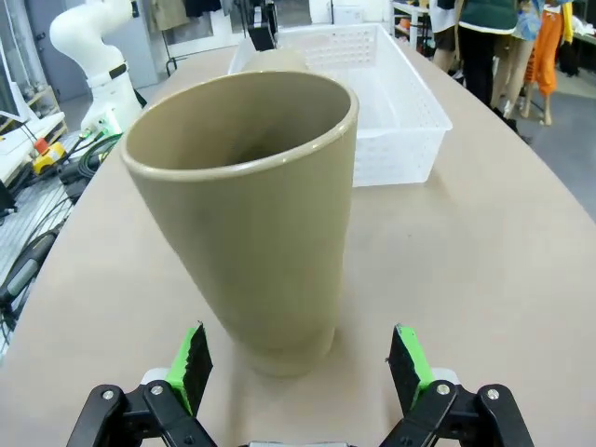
Q: At what distance from the camera does point [465, 22] appear (centimetres)? Digits only.
A: 134.4
Q: distance camera point [462, 172]
(in centimetres) Digits only.
A: 33.1
Q: Please report the distance between the lens and point [86, 199]. (in centimetres) Digits only.
A: 36.6
Q: how far is it point [465, 22] to point [462, 172]
(in centimetres) Digits only.
A: 159.0
Q: Which sits further from the lens, point [118, 66] or point [549, 40]?
A: point [549, 40]
